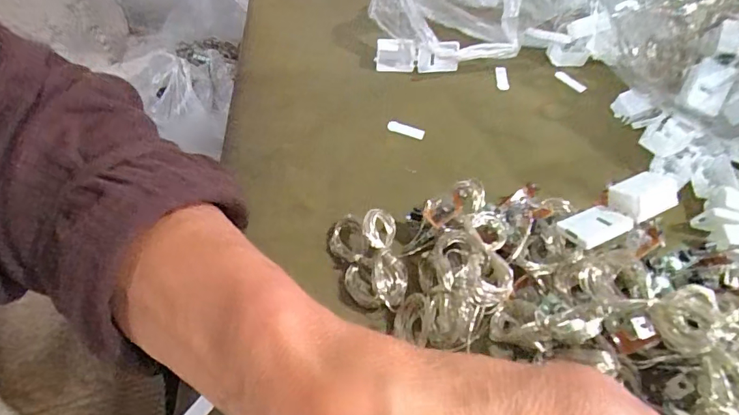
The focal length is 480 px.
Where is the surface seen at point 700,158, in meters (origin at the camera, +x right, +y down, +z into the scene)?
(0.190, -0.028, 0.276)

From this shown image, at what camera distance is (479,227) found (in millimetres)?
219

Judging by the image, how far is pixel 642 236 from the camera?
0.684 feet

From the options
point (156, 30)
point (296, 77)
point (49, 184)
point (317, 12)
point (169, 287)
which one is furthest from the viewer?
point (156, 30)

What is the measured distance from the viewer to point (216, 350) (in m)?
0.141

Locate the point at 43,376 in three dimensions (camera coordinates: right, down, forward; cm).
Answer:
(-21.5, 11.1, 31.8)

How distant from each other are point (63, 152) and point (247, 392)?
0.140m

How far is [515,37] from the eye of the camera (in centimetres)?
31.1

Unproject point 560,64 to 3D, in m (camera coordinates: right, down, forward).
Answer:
(0.133, -0.100, 0.337)

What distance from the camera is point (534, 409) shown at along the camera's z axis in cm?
11.2

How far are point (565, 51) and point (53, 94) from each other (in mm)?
307

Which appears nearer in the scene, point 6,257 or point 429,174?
point 6,257

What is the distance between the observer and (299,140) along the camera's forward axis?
0.942ft

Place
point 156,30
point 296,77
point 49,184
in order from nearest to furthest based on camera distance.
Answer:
point 49,184, point 296,77, point 156,30

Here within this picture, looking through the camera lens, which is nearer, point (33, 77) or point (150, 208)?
point (150, 208)

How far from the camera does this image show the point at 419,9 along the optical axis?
33.3cm

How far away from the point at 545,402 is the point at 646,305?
0.098 meters

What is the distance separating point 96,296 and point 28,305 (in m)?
0.212

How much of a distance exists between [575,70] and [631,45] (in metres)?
0.037

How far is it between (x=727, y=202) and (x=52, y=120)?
0.328 metres

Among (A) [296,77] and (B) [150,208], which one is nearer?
(B) [150,208]

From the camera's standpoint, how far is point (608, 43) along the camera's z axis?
12.80 inches

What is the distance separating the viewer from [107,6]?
3.931 feet
